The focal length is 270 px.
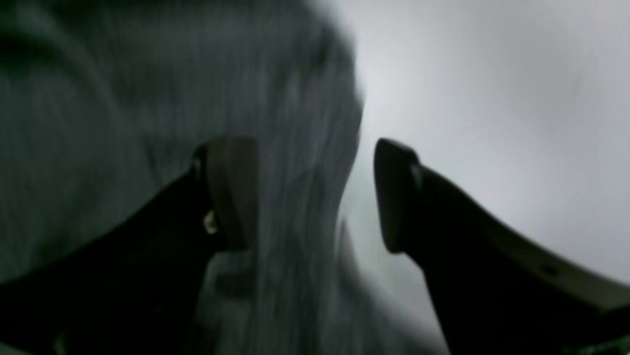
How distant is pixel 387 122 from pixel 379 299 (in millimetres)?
100

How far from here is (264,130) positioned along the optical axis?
14.0 cm

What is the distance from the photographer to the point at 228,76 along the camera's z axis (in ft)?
0.471

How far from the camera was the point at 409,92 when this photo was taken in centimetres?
16.7

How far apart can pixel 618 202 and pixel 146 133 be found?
26.9 centimetres

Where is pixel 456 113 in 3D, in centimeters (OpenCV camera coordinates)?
(8.6, -4.0, 16.5)

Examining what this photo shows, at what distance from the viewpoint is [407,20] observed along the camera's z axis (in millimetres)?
174

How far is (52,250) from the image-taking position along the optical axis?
0.401 ft

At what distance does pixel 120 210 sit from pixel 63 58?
8.3 centimetres

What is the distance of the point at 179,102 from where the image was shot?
14.0 cm

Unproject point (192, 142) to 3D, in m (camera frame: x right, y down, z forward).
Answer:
(-0.063, -0.018, 0.137)

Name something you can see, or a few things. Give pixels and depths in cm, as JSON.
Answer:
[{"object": "t-shirt", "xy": [123, 98], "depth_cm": 13.8}]

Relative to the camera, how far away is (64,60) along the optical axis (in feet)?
0.439

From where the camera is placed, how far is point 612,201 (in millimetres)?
157

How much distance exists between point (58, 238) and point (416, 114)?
197 mm
